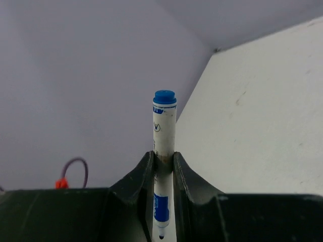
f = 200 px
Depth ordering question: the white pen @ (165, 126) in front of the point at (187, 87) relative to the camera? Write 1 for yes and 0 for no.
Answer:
1
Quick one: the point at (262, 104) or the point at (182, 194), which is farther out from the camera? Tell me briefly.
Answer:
The point at (262, 104) is further.
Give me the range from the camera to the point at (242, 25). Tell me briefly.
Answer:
Depth: 660mm.
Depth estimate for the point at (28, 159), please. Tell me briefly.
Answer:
The point at (28, 159) sits about 654mm away.
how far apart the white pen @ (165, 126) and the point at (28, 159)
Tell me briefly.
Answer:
Around 707mm, point to point.
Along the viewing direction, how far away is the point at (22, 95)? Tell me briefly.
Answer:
627mm or so.
